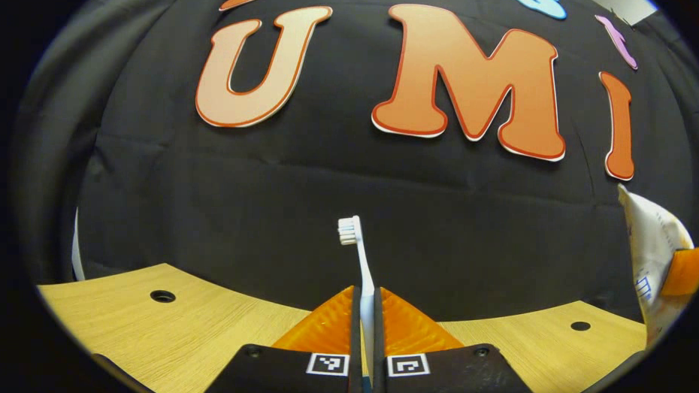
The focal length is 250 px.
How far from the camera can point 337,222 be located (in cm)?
41.8

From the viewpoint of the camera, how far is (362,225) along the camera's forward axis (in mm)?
413

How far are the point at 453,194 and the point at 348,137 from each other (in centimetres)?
21.5

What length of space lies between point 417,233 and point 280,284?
292mm

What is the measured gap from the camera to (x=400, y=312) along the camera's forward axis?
10.8 centimetres

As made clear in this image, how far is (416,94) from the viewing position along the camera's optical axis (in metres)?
0.365

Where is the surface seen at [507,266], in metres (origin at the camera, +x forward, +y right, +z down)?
(0.393, 0.316, 0.169)

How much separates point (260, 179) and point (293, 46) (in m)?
0.310

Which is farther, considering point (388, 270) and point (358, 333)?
point (388, 270)

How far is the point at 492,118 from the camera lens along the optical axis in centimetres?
35.1

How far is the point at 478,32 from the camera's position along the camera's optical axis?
33.2 centimetres

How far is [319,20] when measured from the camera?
0.367 metres

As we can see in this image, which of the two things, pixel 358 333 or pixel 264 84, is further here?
pixel 264 84

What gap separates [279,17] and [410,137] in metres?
0.435

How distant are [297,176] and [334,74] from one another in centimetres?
22.2

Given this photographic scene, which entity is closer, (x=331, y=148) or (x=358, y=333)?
(x=358, y=333)

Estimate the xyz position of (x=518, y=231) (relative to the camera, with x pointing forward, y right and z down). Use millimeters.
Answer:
(383, 329, 84)

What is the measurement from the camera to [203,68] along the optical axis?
42.7 cm

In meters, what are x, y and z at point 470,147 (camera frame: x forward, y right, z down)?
(0.373, 0.210, -0.095)

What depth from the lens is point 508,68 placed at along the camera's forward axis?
33.2 cm

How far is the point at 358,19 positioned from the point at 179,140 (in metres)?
0.501
